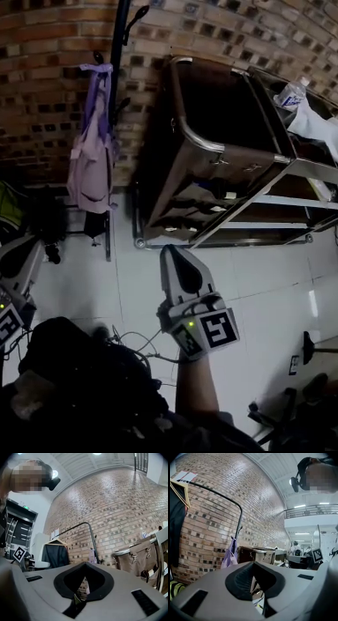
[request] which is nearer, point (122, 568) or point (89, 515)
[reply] Point (122, 568)
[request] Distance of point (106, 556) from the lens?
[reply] Roughly 68 centimetres
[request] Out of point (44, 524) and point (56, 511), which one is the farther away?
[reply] Point (44, 524)
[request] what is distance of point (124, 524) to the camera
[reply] Roughly 64 centimetres
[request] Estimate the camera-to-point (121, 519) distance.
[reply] Roughly 68 centimetres
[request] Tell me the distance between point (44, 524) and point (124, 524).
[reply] Roughly 346 centimetres
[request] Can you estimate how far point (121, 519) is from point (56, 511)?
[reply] Roughly 234 centimetres
